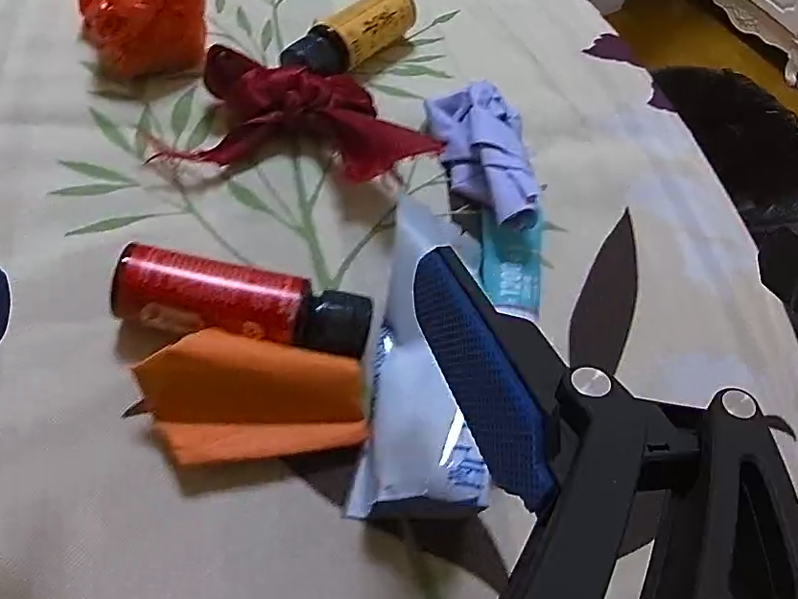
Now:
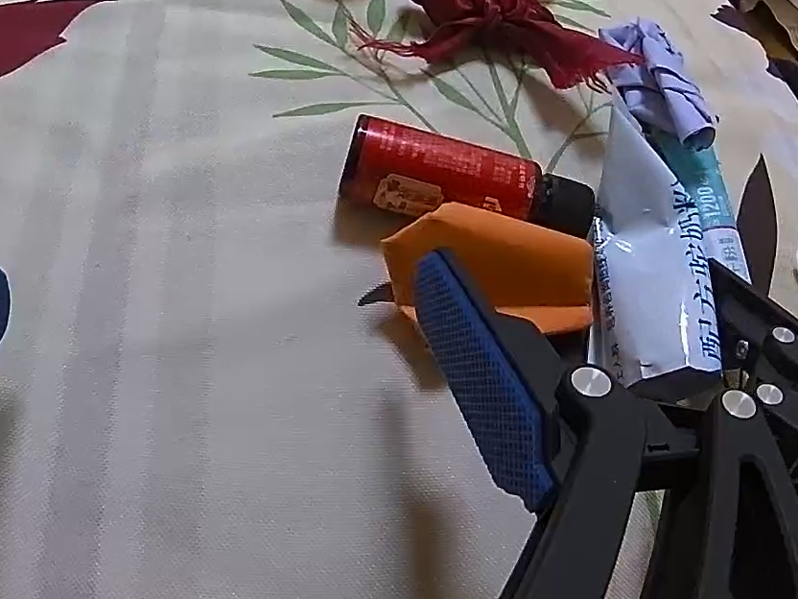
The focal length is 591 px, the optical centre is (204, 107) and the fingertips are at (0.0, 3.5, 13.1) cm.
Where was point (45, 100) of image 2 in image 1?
out of view
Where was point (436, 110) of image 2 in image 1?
[225, 217]
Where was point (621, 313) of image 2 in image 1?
[381, 432]
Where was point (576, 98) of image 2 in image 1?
[384, 187]
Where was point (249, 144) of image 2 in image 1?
[38, 264]
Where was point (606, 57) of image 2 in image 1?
[406, 146]
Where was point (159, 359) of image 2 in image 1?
out of view
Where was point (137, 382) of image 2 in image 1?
out of view
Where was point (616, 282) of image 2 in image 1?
[383, 399]
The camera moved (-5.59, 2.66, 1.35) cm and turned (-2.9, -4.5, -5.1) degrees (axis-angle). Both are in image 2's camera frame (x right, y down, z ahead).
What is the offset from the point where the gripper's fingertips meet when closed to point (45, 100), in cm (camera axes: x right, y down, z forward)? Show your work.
Match in image 1: out of view, so can't triangulate
Depth ≈ 19.0 cm
Right of the camera ≈ -5.3 cm
Down from the camera ≈ -0.2 cm
From the fingertips = (right, down, depth) - fingertips = (-5.3, -0.2, 19.0) - (0.0, 3.5, 13.1) = (-5.3, -3.7, 5.9) cm
Would closing now pinch that exact spot? no
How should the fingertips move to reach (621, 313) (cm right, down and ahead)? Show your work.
Match in image 1: (381, 432)
Lens distortion: too large to triangulate
Depth ≈ 11.3 cm
Right of the camera ≈ 10.4 cm
Down from the camera ≈ 5.1 cm
From the fingertips = (right, down, depth) - fingertips = (10.4, 5.1, 11.3) - (0.0, 3.5, 13.1) = (10.4, 1.6, -1.8) cm
Would closing now pinch that exact spot? no
